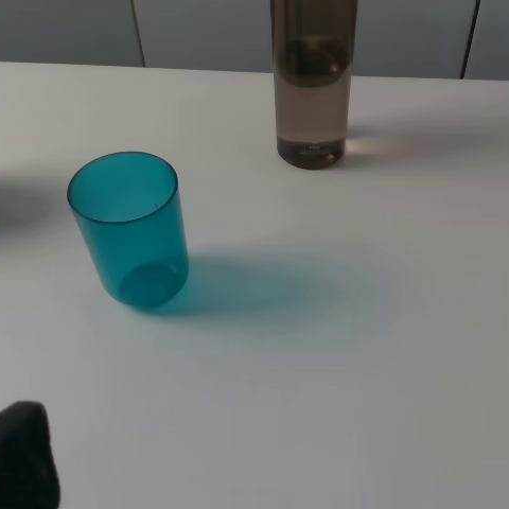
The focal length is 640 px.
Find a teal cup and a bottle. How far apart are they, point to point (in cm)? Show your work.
Teal cup: at (132, 227), depth ≈ 39.4 cm
Bottle: at (314, 84), depth ≈ 51.2 cm
Difference in the image plane ≈ 16.7 cm
Depth difference = 51.2 − 39.4 = 11.8 cm
Total distance = √(difference in the image plane² + depth difference²) = √(16.7² + 11.8²) = 20.4 cm
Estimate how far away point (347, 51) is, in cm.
50.3
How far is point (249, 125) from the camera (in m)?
0.615
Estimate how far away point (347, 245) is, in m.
0.511
